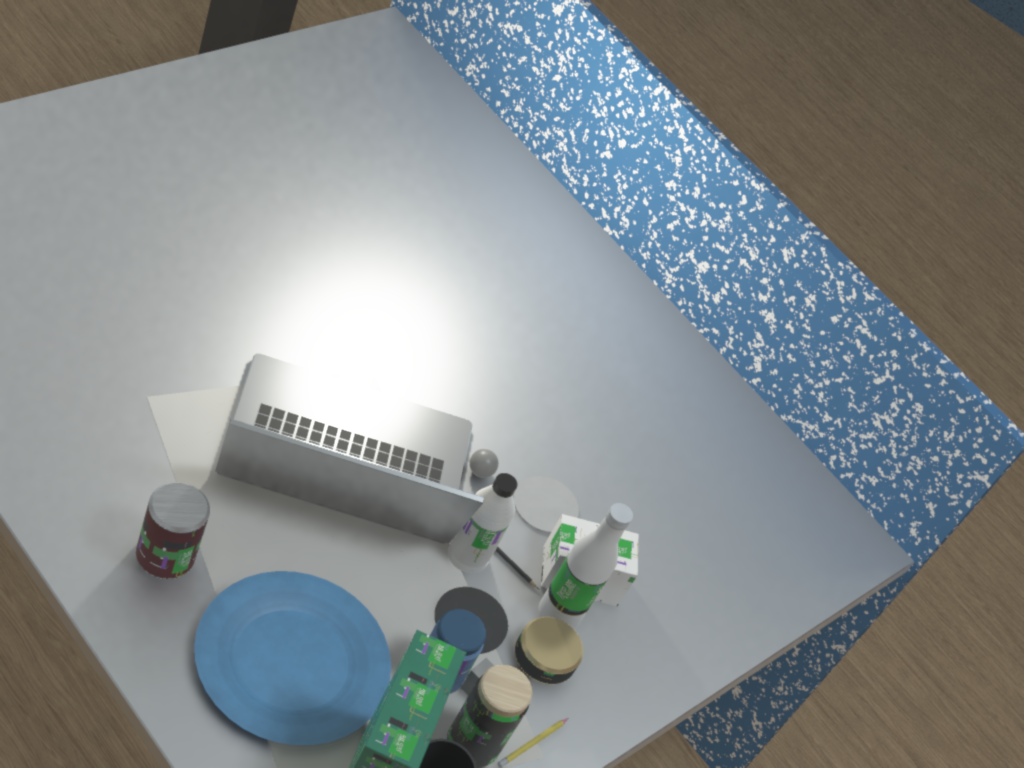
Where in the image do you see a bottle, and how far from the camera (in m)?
(485, 526), 2.163 m

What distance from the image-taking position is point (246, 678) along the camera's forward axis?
6.652 feet

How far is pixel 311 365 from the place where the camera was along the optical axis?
93.91 inches

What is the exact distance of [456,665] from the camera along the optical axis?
1872mm

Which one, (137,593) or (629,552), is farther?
(629,552)

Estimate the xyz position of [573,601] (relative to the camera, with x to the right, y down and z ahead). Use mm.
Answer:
(79, 280, 2173)

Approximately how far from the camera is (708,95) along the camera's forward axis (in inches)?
172.28

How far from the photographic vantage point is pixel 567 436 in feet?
8.049

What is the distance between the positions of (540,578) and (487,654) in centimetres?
15.3

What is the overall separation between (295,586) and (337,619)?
68mm

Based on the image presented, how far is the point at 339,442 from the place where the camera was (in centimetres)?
229.4

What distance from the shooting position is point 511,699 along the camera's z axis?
6.445ft

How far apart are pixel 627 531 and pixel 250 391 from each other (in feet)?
1.796

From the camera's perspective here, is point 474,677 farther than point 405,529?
No

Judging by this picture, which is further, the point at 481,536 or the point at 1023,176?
the point at 1023,176

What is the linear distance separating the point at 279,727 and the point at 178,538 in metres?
0.255

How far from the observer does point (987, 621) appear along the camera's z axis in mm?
3487

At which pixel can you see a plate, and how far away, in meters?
(292,658), 2.065 meters

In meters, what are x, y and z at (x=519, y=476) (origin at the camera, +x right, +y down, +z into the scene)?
(0.011, 0.130, 2.375)
